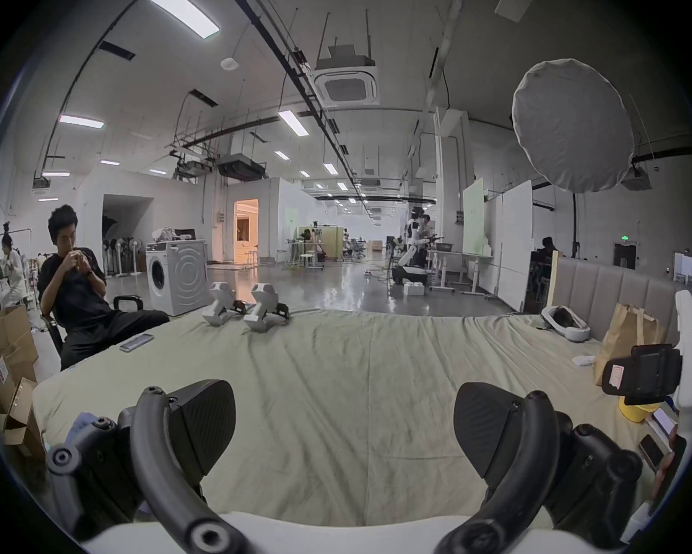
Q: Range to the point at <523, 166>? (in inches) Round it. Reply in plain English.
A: The range from the camera to the point at <523, 166> is 199 inches.
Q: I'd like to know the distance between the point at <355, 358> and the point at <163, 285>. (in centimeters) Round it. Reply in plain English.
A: The point at <355, 358> and the point at <163, 285> sit about 241 centimeters from each other.
